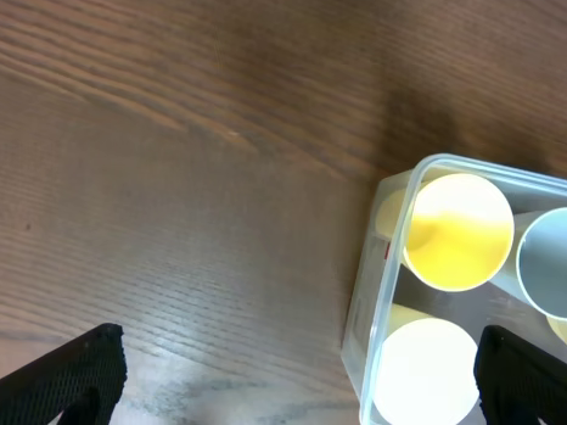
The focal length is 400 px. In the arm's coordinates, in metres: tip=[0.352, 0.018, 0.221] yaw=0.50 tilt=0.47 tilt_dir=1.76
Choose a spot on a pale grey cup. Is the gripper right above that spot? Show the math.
Pale grey cup: pixel (561, 272)
Going straight down, the gripper lands at: (249, 245)
Offset right in the image ≈ 0.229 m
Offset up in the image ≈ -0.015 m
Image right, in the arm's axes = (cos(yaw), sin(yaw)) = (cos(0.50), sin(0.50)) = (0.878, 0.479)
Image up, in the arm's axes = (-sin(yaw), cos(yaw)) = (-0.479, 0.878)
Move = offset right × image right + offset up × image up = 0.229 × (0.878, 0.479) + (-0.015) × (-0.479, 0.878) = (0.208, 0.097) m
Goal = tip + move = (0.352, 0.018) + (0.208, 0.097) = (0.560, 0.115) m
Distance to move = √(0.208² + 0.097²) = 0.230 m
Lined up (within 0.02 m)? 0.230 ≥ 0.02, so no
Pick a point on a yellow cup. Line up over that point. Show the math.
Yellow cup: pixel (460, 228)
Going straight down, the gripper lands at: (249, 245)
Offset right in the image ≈ 0.158 m
Offset up in the image ≈ 0.018 m
Image right, in the arm's axes = (cos(yaw), sin(yaw)) = (cos(0.50), sin(0.50)) = (0.878, 0.479)
Image up, in the arm's axes = (-sin(yaw), cos(yaw)) = (-0.479, 0.878)
Move = offset right × image right + offset up × image up = 0.158 × (0.878, 0.479) + 0.018 × (-0.479, 0.878) = (0.130, 0.091) m
Goal = tip + move = (0.352, 0.018) + (0.130, 0.091) = (0.482, 0.109) m
Distance to move = √(0.130² + 0.091²) = 0.159 m
Lined up already (within 0.02 m)? 0.159 ≥ 0.02, so no
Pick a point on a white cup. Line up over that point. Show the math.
White cup: pixel (426, 393)
Going straight down, the gripper lands at: (249, 245)
Offset right in the image ≈ 0.110 m
Offset up in the image ≈ -0.087 m
Image right, in the arm's axes = (cos(yaw), sin(yaw)) = (cos(0.50), sin(0.50)) = (0.878, 0.479)
Image up, in the arm's axes = (-sin(yaw), cos(yaw)) = (-0.479, 0.878)
Move = offset right × image right + offset up × image up = 0.110 × (0.878, 0.479) + (-0.087) × (-0.479, 0.878) = (0.138, -0.024) m
Goal = tip + move = (0.352, 0.018) + (0.138, -0.024) = (0.490, -0.006) m
Distance to move = √(0.138² + (-0.024)²) = 0.140 m
Lined up already (within 0.02 m)? 0.140 ≥ 0.02, so no
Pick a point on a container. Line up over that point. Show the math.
Container: pixel (482, 307)
Going straight down, the gripper lands at: (249, 245)
Offset right in the image ≈ 0.208 m
Offset up in the image ≈ -0.057 m
Image right, in the arm's axes = (cos(yaw), sin(yaw)) = (cos(0.50), sin(0.50)) = (0.878, 0.479)
Image up, in the arm's axes = (-sin(yaw), cos(yaw)) = (-0.479, 0.878)
Move = offset right × image right + offset up × image up = 0.208 × (0.878, 0.479) + (-0.057) × (-0.479, 0.878) = (0.210, 0.050) m
Goal = tip + move = (0.352, 0.018) + (0.210, 0.050) = (0.562, 0.068) m
Distance to move = √(0.210² + 0.050²) = 0.216 m
Lined up already (within 0.02 m)? 0.216 ≥ 0.02, so no
